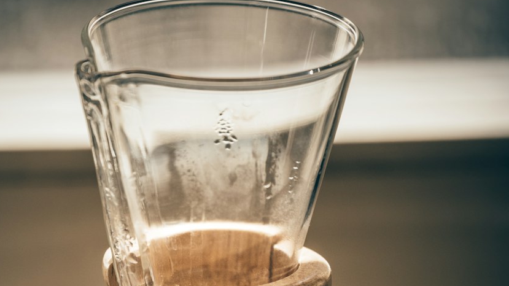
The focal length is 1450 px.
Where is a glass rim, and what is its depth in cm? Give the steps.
Location: (229, 2)
Endpoints: (81, 32), (363, 43)
Span in the image = sqrt((363 - 81)^2 + (43 - 32)^2) = 282 px
Real span ≈ 9.5 cm
Depth = focal length * real span / span in the image = 1450 * 9.5 / 282 = 48.8 cm
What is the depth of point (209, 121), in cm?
46.5
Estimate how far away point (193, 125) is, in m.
0.47
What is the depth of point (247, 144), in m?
0.47
